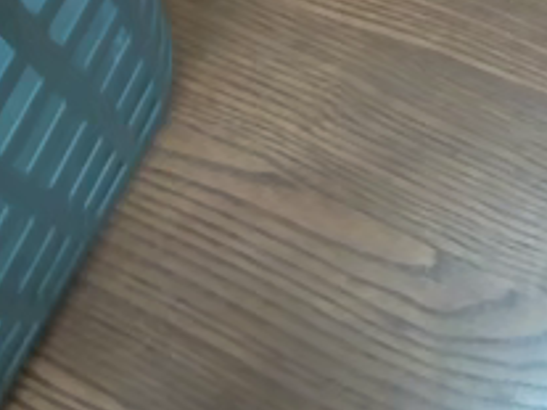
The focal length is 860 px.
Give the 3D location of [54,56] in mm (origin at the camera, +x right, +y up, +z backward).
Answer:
(-66, 45, -267)

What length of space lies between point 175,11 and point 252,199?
0.103m

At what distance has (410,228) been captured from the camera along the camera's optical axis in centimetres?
38.9

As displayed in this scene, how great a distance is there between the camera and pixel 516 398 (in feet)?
1.206

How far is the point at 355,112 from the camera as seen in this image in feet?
1.324

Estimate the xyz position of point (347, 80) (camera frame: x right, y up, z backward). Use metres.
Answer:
(0.036, 0.059, -0.408)

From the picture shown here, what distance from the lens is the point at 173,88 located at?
416 mm

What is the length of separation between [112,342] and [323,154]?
0.128 meters

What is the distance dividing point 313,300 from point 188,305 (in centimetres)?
5.6

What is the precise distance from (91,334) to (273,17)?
17.2 centimetres

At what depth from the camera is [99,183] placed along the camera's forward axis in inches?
14.13

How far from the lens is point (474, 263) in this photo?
1.253ft

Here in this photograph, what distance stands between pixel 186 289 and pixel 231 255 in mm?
25

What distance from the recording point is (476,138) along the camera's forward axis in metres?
0.394

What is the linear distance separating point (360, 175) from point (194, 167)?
0.078 meters

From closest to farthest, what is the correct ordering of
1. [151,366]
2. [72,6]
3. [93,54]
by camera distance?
[72,6] < [93,54] < [151,366]

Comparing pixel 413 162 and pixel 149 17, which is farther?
pixel 413 162

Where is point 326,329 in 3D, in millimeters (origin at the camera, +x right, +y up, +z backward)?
(24, -55, -383)

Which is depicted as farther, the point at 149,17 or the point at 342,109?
the point at 342,109

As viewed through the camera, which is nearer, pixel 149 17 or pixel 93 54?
pixel 93 54

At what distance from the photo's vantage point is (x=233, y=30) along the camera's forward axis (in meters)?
0.419

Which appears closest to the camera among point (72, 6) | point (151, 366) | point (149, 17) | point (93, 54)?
point (72, 6)

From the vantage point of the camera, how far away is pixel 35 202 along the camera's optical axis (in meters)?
0.308
